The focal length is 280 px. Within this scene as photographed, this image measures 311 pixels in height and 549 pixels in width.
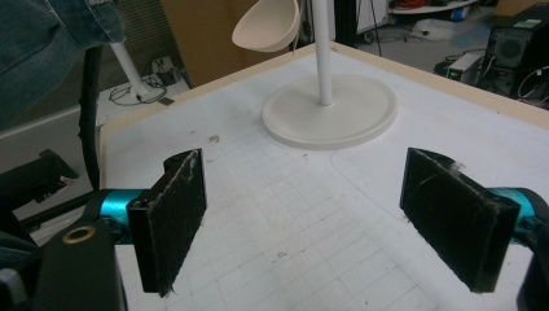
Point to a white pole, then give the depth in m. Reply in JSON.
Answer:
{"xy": [321, 58], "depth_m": 0.396}

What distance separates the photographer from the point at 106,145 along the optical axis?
49.9 centimetres

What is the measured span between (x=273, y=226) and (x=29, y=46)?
311 mm

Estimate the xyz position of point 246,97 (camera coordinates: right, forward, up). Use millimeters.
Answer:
(-53, 540, 110)

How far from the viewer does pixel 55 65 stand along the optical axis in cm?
30.7

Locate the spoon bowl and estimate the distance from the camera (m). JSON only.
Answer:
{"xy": [267, 26], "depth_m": 0.312}

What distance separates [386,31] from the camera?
2453 millimetres

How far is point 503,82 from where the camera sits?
1335 mm

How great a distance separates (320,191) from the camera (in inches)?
12.61

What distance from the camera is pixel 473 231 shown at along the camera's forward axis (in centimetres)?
6.7

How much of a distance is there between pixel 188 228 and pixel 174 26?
184.1 cm

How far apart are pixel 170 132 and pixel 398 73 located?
0.423 meters

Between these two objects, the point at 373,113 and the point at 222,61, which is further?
the point at 222,61

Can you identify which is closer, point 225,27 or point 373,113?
point 373,113

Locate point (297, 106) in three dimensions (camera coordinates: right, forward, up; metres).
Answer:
(0.036, 0.453, 0.077)

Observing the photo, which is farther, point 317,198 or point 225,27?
point 225,27

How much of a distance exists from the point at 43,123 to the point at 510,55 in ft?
10.444

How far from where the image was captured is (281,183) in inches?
13.46

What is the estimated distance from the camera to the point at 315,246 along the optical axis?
0.267m
